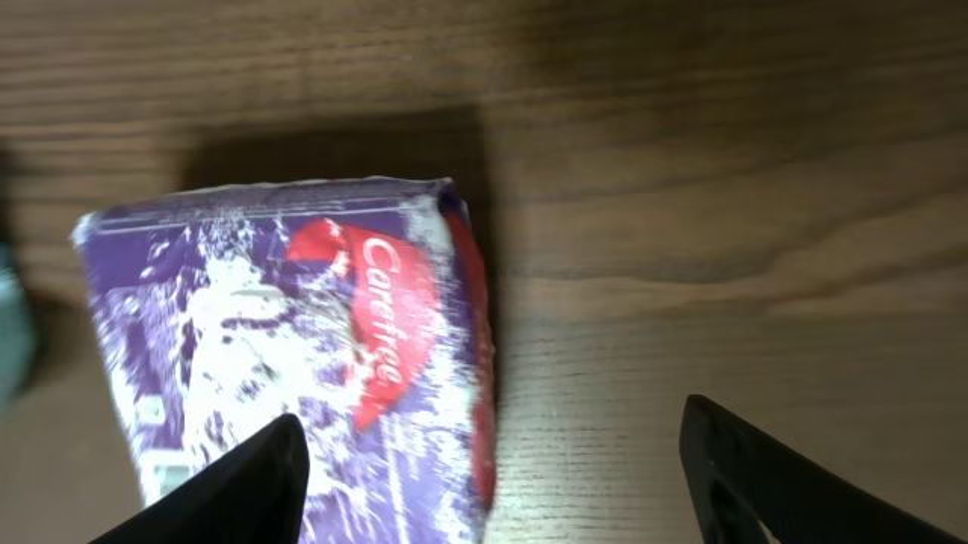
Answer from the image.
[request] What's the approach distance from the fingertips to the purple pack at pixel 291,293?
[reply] Approximately 5 cm.
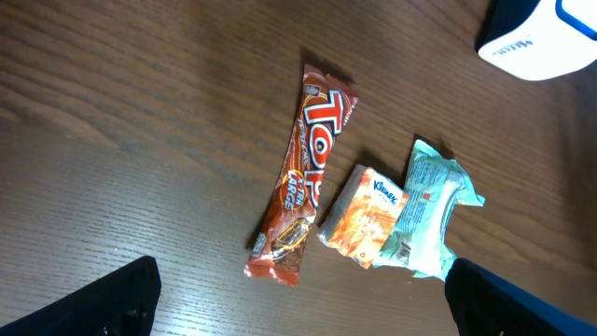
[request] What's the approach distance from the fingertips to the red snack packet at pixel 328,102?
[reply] Approximately 15 cm.
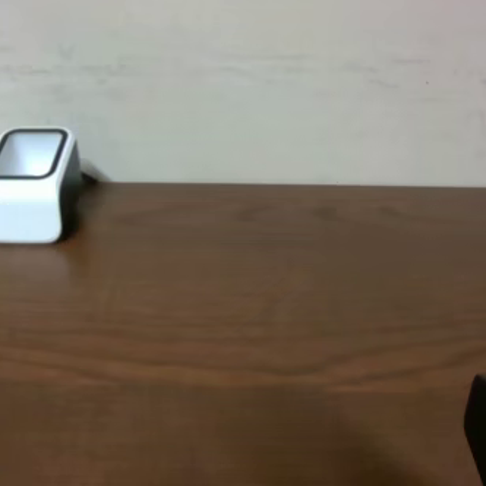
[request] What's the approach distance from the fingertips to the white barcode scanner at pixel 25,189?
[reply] Approximately 37 cm.
